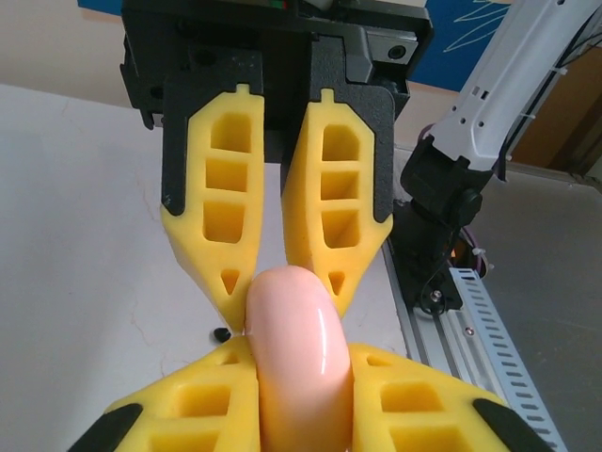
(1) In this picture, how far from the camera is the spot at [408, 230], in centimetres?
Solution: around 46.0 centimetres
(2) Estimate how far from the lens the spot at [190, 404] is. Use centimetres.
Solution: around 6.9 centimetres
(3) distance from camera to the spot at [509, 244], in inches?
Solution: around 22.2 inches
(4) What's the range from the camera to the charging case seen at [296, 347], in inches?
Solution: around 2.8 inches
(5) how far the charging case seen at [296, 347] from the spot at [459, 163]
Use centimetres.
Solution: around 35.8 centimetres
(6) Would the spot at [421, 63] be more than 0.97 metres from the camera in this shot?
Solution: no
